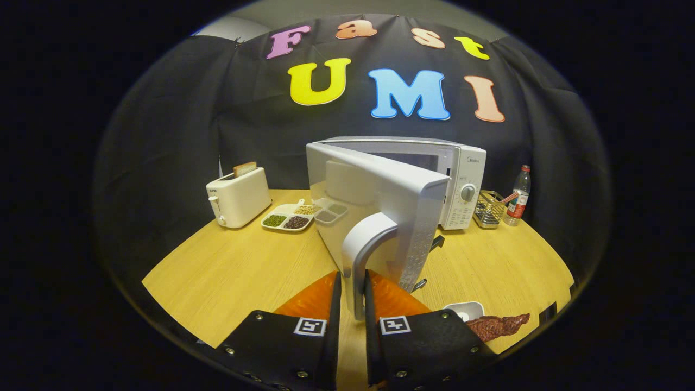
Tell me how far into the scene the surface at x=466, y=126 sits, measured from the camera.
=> 0.60 metres.
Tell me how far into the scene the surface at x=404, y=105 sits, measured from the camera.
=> 0.64 metres.
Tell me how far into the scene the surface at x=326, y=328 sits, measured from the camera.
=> 0.06 metres.
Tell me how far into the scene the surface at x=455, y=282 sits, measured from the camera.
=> 0.26 metres.
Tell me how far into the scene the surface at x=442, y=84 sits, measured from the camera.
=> 0.54 metres.
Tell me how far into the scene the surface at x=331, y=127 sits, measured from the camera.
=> 0.73 metres.
